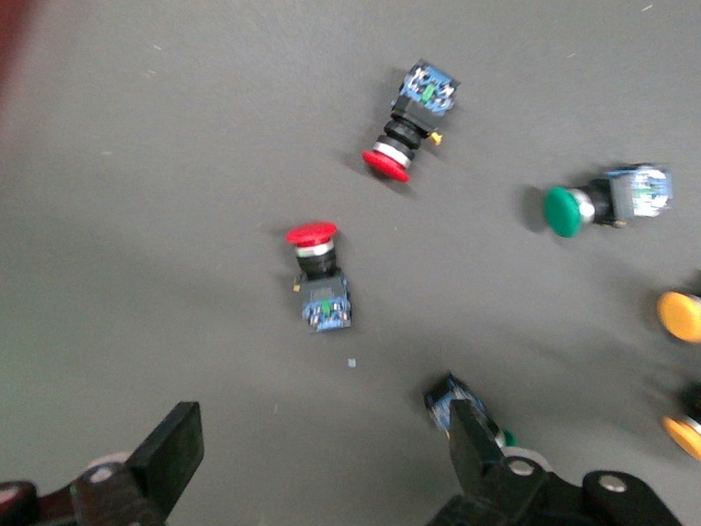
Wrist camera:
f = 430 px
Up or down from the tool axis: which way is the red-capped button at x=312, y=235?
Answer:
up
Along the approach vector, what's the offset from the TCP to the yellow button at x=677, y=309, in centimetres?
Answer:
15.9 cm
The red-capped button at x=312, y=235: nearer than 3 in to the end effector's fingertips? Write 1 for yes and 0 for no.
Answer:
0
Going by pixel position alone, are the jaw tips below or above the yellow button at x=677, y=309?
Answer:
below
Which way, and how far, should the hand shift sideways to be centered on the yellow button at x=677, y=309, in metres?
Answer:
0.256 m to the right
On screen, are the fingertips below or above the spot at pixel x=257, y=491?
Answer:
above
